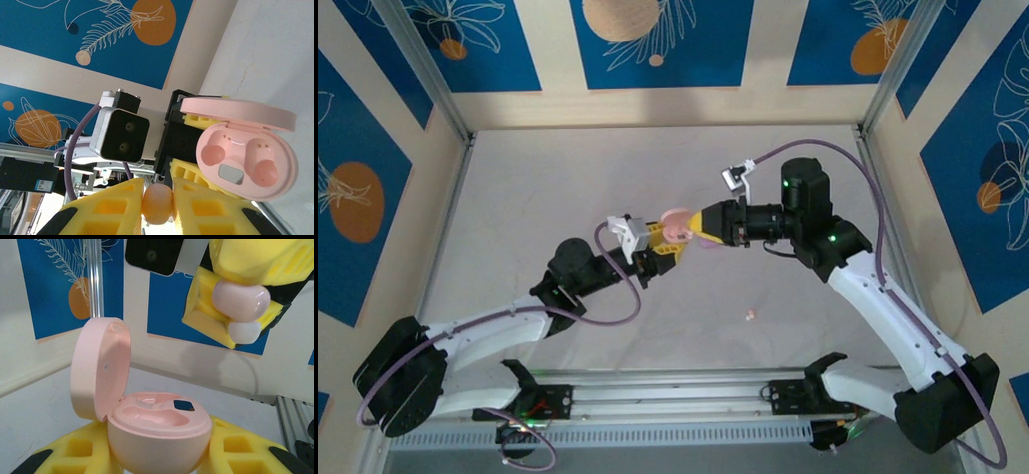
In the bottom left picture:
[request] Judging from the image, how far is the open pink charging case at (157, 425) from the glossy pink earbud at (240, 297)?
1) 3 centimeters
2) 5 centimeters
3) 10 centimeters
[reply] 2
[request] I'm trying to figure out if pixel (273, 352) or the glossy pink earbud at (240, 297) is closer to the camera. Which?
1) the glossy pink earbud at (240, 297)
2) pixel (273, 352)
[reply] 1
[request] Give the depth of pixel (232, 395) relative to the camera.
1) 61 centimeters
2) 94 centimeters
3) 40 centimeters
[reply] 1
